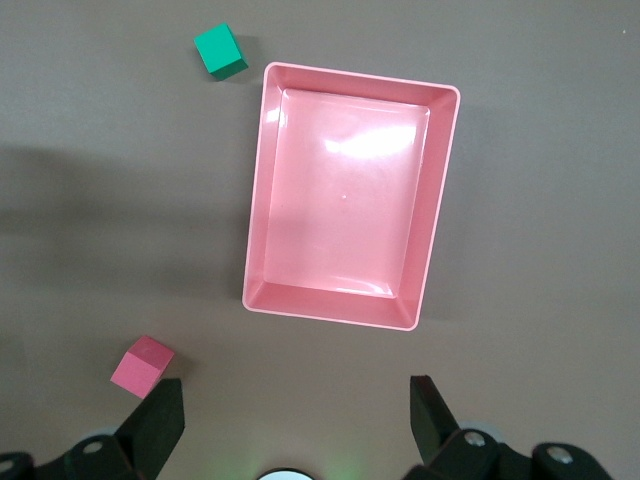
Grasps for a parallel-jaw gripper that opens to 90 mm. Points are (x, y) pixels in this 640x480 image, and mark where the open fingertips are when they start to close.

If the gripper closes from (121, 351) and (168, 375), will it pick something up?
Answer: Yes

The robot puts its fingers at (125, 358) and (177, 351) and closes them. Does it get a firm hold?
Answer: No

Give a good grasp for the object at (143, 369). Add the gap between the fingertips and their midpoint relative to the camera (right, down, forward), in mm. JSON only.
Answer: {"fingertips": [[122, 352], [164, 377]], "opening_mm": 78, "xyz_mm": [-290, 201, 626]}

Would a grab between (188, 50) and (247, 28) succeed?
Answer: Yes

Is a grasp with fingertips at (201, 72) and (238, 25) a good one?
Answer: Yes

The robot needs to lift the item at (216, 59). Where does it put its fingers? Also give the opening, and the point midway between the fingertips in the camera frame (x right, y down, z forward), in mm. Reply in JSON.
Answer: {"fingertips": [[201, 65], [247, 43]], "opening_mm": 72, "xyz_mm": [-137, -262, 540]}

